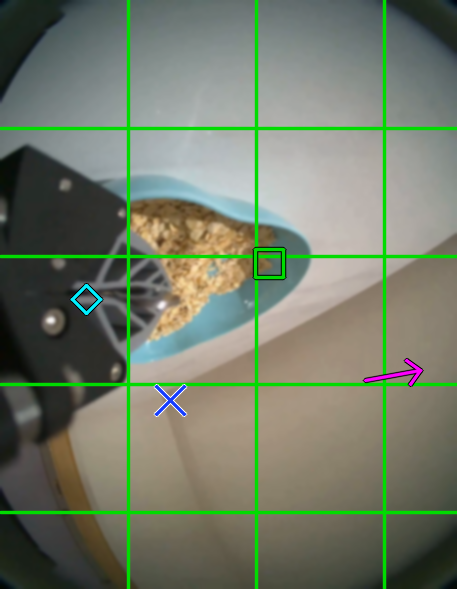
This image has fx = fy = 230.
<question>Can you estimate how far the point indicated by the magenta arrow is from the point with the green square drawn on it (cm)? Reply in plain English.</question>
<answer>distance from the point with the green square drawn on it to the point indicated by the magenta arrow is roughly 79.1 centimetres</answer>
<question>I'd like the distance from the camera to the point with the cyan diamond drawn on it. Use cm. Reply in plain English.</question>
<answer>Measured from the camera, the point with the cyan diamond drawn on it is 6.2 centimetres away.</answer>
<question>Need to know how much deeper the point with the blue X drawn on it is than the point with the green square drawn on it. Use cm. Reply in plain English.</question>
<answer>The front-to-back separation from the point with the green square drawn on it back to the point with the blue X drawn on it is 109.3 centimetres.</answer>
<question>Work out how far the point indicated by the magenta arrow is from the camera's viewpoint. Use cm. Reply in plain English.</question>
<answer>The distance from the camera to the point indicated by the magenta arrow comes out to 65.4 centimetres.</answer>
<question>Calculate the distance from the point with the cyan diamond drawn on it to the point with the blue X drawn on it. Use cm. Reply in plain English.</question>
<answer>The vector from the point with the cyan diamond drawn on it to the point with the blue X drawn on it has a length of 145.2 centimetres.</answer>
